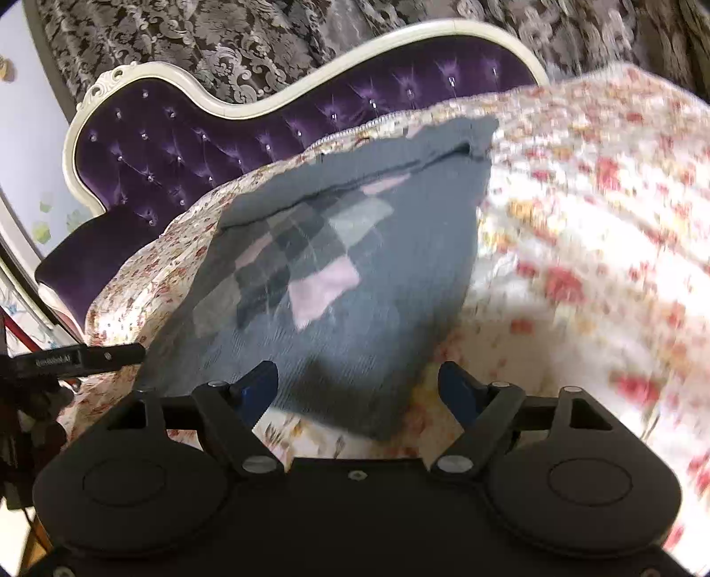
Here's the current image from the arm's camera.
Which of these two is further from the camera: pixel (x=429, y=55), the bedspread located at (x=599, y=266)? Depth comparison of pixel (x=429, y=55) and the bedspread located at (x=599, y=266): the farther is pixel (x=429, y=55).
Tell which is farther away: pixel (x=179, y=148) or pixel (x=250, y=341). Of the pair pixel (x=179, y=148) and pixel (x=250, y=341), the one farther out is pixel (x=179, y=148).
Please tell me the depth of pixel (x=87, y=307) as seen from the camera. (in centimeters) From the look of it, pixel (x=87, y=307) is 57.7 cm from the camera.
